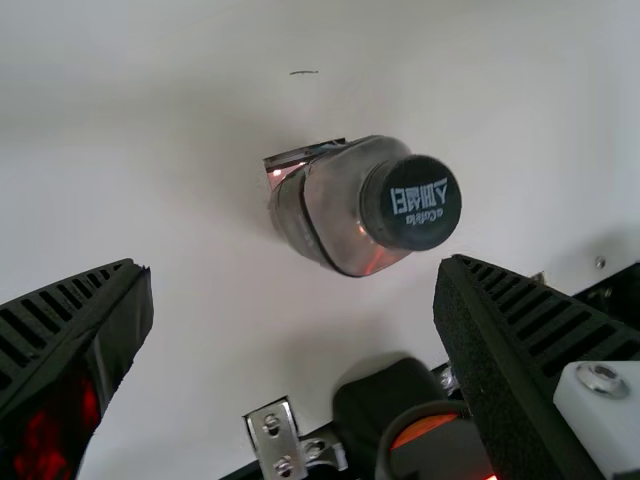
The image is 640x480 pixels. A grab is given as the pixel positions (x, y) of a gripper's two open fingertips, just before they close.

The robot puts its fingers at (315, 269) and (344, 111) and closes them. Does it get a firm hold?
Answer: No

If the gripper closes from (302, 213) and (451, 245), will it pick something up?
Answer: Yes

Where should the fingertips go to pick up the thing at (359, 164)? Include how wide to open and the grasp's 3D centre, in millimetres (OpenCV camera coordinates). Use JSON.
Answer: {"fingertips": [[356, 284], [414, 136]], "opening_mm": 77, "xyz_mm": [32, -12, 186]}

